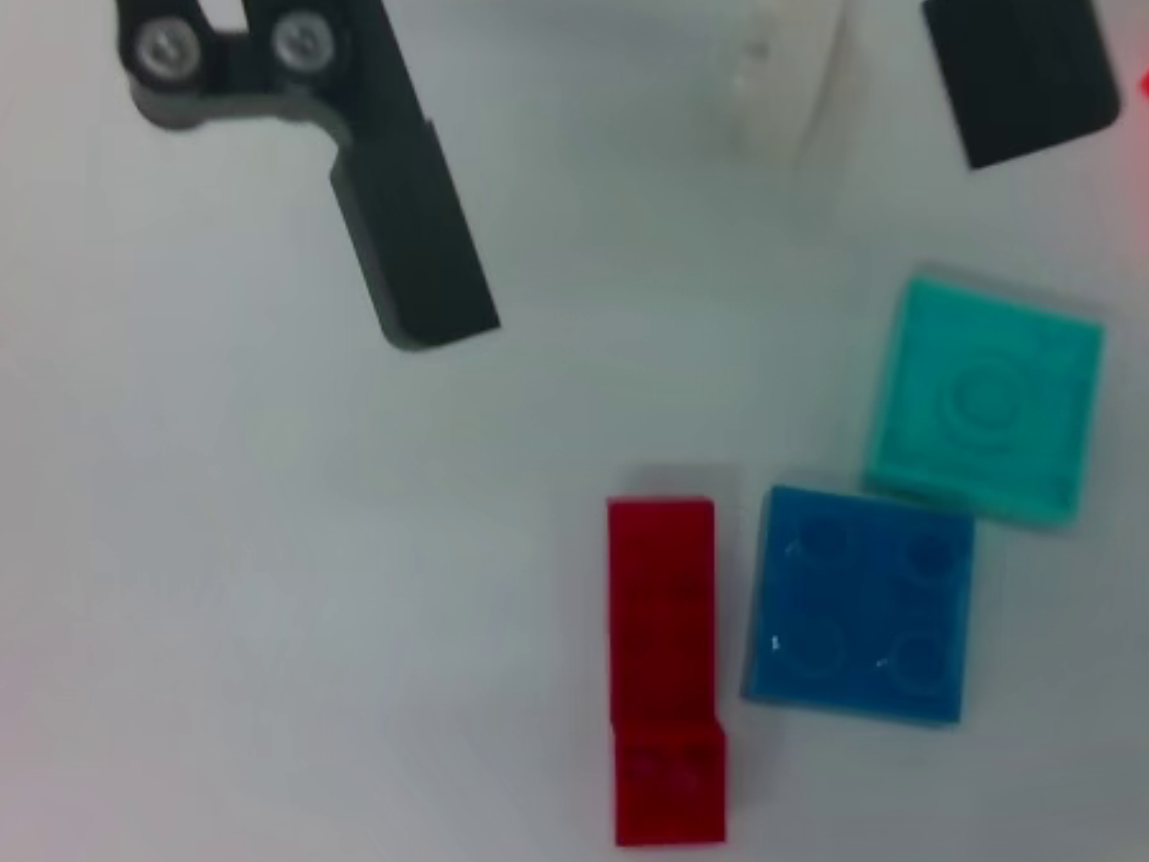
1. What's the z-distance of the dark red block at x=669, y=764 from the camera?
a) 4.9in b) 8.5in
b) 8.5in
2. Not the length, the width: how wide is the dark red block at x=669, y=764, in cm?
1.5cm.
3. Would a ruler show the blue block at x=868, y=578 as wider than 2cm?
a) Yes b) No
a) Yes
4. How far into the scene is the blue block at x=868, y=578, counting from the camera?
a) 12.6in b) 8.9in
b) 8.9in
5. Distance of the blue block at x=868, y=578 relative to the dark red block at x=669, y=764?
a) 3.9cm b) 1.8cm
a) 3.9cm
